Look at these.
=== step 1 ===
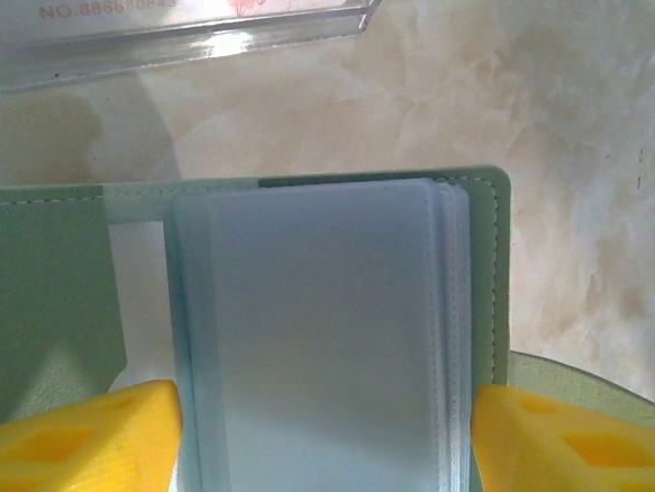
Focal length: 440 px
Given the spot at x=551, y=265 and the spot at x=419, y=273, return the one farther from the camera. the spot at x=551, y=265
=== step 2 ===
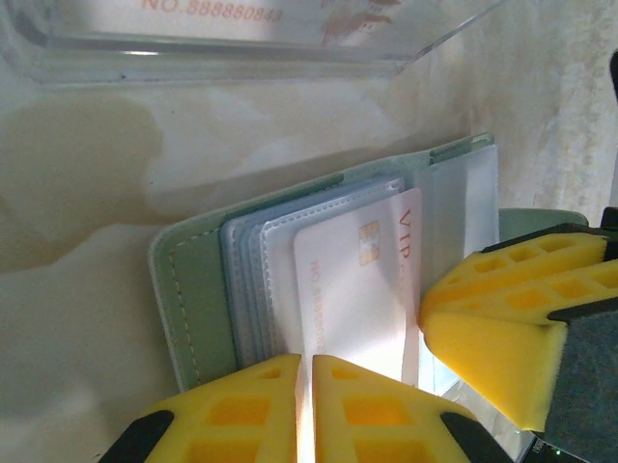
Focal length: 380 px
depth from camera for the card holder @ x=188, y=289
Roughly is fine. 77 mm
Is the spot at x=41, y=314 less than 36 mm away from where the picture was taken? no
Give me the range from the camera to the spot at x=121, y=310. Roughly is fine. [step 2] 73 mm
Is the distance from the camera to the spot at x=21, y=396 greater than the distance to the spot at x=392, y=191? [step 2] no
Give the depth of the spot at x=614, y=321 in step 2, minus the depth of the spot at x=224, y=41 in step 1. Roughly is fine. -24 mm
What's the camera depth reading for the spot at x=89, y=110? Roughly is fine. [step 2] 65 mm
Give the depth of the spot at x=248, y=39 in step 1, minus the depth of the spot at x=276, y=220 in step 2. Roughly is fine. 36 mm
